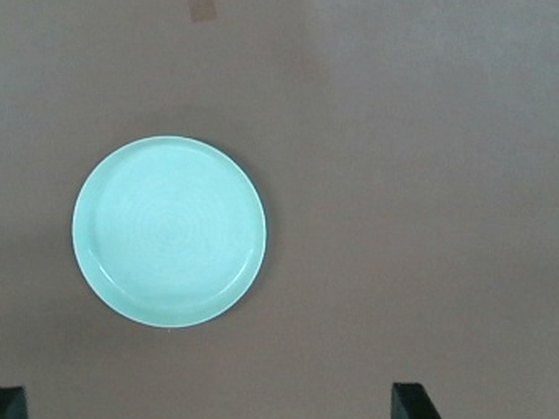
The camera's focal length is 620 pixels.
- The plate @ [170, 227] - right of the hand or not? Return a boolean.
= False
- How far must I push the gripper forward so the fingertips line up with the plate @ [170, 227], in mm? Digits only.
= 433
